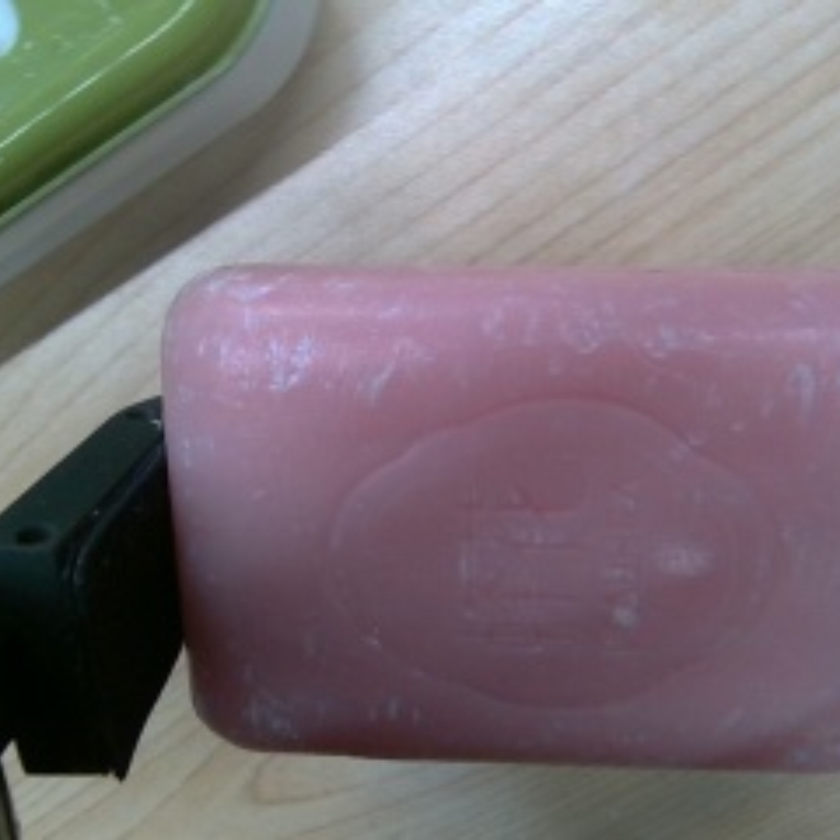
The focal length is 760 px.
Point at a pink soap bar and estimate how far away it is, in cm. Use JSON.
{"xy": [565, 516], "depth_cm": 6.5}
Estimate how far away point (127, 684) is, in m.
0.072
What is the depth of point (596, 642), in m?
0.069
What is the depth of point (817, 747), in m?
0.072
